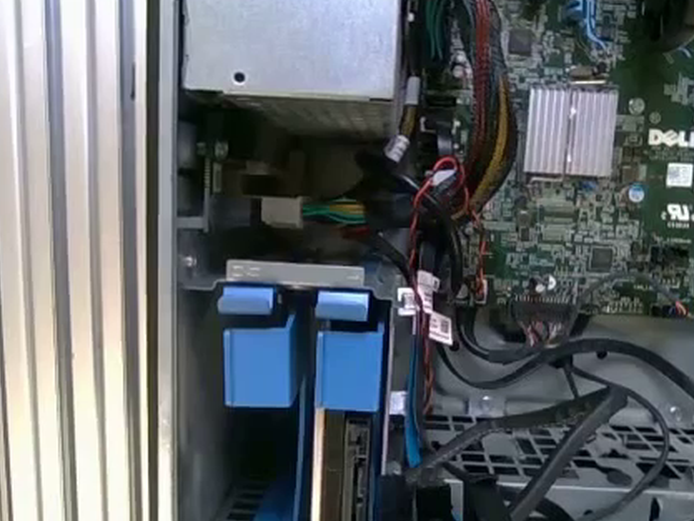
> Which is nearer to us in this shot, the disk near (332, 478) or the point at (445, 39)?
disk near (332, 478)
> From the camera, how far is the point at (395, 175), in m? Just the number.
0.268
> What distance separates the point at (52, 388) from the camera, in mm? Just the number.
379
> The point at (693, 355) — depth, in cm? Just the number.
35.0
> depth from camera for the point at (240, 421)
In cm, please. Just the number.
31.2
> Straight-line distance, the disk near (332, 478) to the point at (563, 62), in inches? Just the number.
9.1
